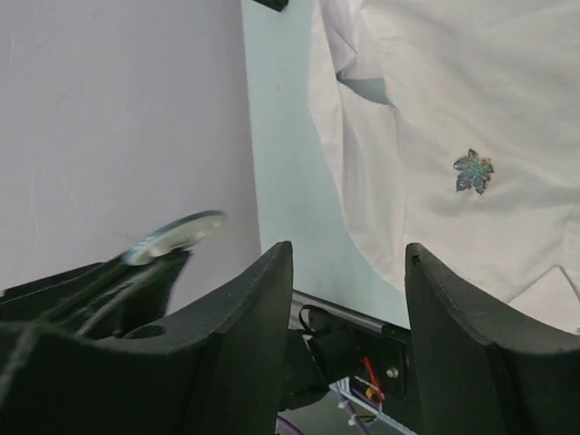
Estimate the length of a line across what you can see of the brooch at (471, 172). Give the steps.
Physical size: about 3.4 cm
Edges: (463, 190), (479, 157)
Apparent size = sqrt((479 - 463)^2 + (190 - 157)^2) = 37 px
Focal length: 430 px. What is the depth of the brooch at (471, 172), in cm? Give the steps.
Distance = focal length * physical size / apparent size = 430 * 3.4 / 37 = 39.5 cm
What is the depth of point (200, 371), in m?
0.062
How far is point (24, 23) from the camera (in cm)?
59.2
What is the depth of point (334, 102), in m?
0.514
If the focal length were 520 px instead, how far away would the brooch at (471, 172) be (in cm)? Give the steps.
Distance = focal length * physical size / apparent size = 520 * 3.4 / 37 = 47.8 cm
